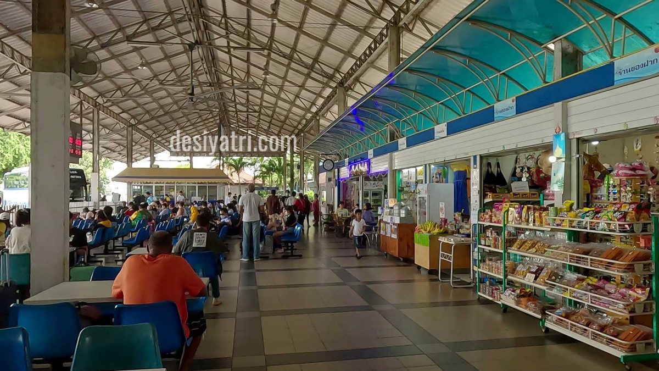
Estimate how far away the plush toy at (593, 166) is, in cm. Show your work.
Edge pixels: (595, 152), (595, 179)
Physical size ≈ 29.6 cm
Size in the image = 179 - 152 = 27 px
Focal length ≈ 470 px
Distance from the camera = focal length × physical size / size in the image = 470 × 29.6 / 27 = 515.3 cm
